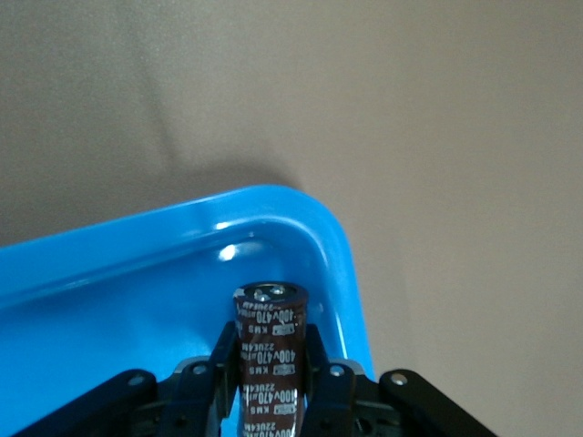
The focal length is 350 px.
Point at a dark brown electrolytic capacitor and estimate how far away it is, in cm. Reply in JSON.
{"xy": [270, 319], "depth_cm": 12.6}
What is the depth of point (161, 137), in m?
0.142
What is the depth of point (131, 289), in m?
0.143
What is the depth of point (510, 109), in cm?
20.0
